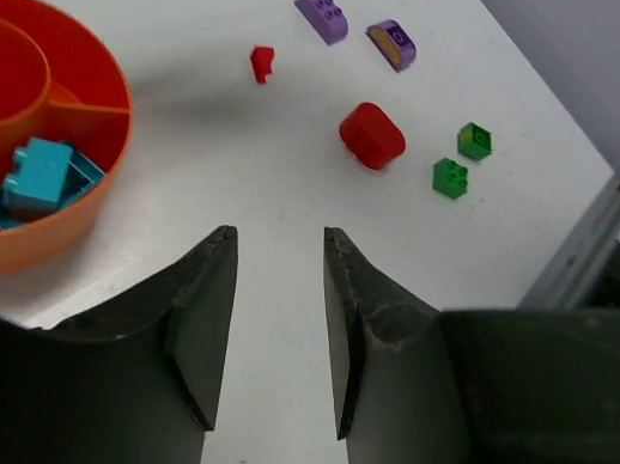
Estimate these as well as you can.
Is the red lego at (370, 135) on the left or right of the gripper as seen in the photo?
Right

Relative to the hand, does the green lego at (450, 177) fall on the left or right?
Right

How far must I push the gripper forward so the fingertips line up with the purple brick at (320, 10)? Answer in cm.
38.6 cm

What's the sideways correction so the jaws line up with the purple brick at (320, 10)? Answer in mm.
28 mm right

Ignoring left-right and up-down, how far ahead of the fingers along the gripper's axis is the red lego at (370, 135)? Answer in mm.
234 mm

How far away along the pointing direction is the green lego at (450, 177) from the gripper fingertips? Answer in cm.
23.3 cm

